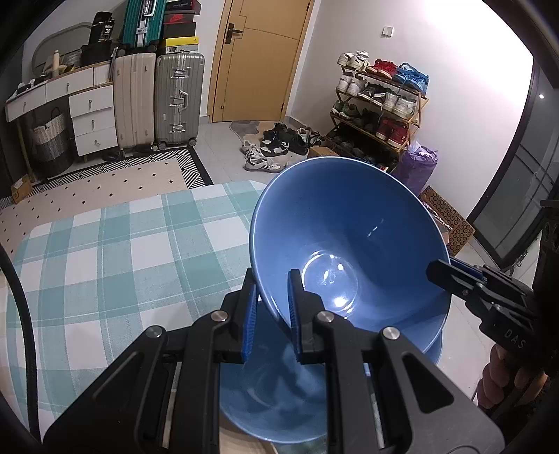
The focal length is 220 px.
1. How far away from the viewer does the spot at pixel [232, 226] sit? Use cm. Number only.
51.3
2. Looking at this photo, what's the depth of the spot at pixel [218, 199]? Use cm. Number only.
57.4
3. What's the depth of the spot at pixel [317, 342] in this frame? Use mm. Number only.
69
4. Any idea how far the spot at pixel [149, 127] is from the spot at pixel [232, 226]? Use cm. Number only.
157.3
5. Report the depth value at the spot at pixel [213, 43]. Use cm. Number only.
168.5
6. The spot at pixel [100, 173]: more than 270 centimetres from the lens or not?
nope
